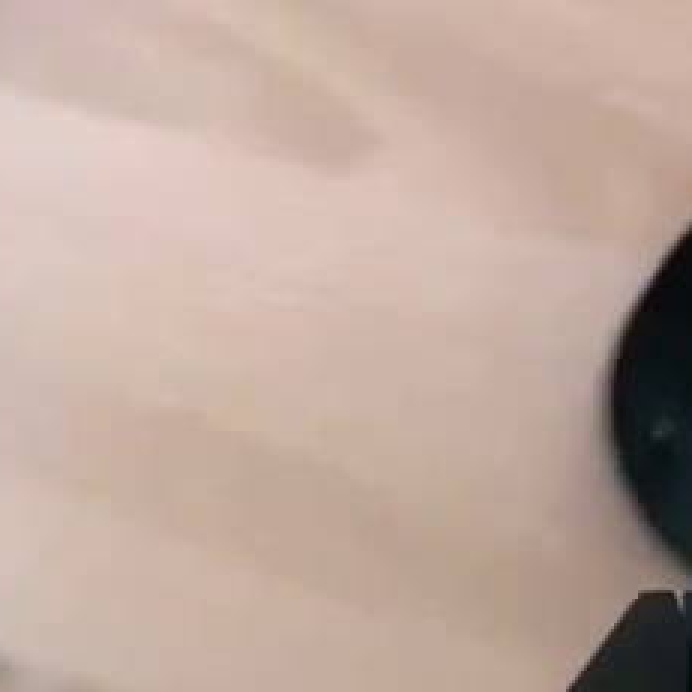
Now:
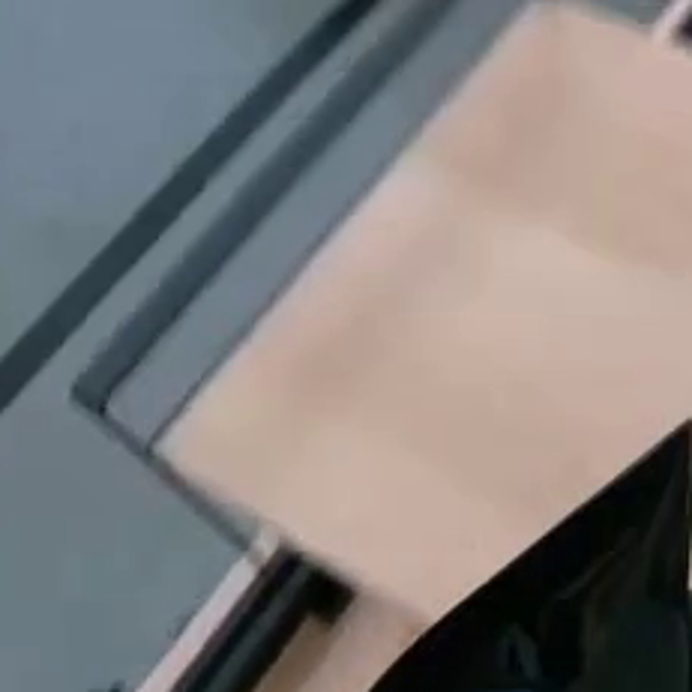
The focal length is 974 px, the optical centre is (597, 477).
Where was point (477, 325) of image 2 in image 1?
out of view
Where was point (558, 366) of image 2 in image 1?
[63, 283]
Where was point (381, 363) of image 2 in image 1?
out of view
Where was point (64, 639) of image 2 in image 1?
out of view
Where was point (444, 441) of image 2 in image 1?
out of view
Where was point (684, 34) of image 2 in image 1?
out of view
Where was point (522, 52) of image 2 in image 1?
out of view
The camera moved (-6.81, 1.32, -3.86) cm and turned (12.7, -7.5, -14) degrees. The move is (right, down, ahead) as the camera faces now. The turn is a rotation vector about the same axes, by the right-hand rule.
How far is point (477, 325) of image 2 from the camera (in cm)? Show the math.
In image 1: out of view, so can't triangulate
Estimated depth: about 27.2 cm
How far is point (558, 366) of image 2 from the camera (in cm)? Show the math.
In image 1: (63, 283)
Lens distortion: small
With the camera's turn undone = (63, 283) rotated by (-12.7, 7.5, 14) degrees = (262, 407)
Parallax in x = 262 - 558 = -296 px
Pixels from centre = 262 - 597 = -335 px
Depth = (focal length * move right - pixels from centre * move ahead) / parallax = (974 * (-6.81) - (-335) * (-3.86)) / (-296) = (-6632.94 - 1293.1) / (-296) = -7926.04 / (-296) = 26.8 cm
